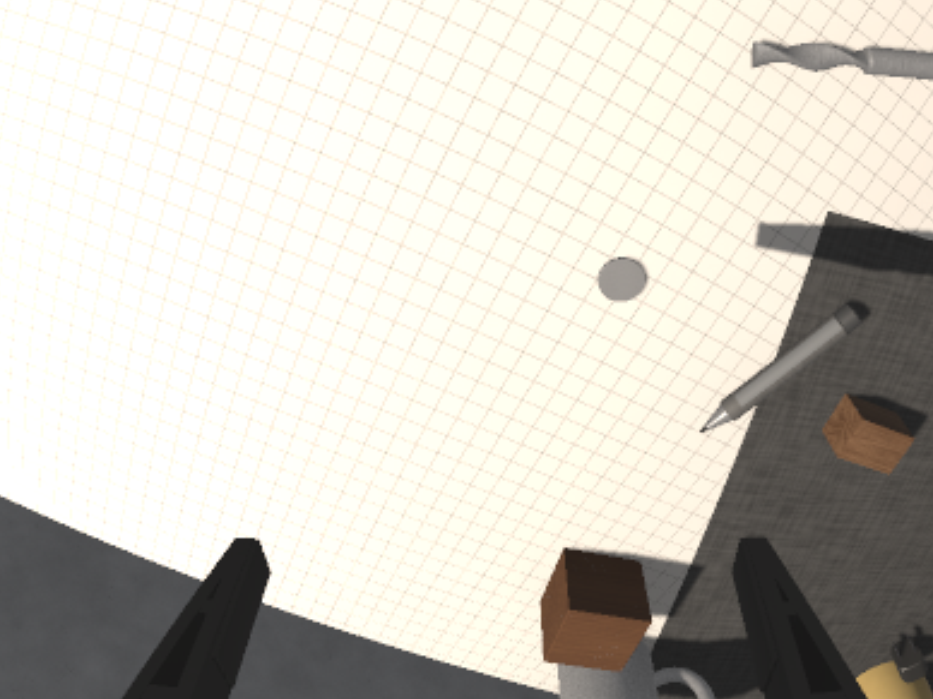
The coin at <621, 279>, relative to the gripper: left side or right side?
right
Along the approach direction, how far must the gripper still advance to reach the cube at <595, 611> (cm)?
15.0
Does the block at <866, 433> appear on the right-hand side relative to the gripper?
yes
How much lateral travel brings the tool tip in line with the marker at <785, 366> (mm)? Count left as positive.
-128
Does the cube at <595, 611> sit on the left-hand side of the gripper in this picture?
no
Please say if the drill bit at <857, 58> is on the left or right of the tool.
right
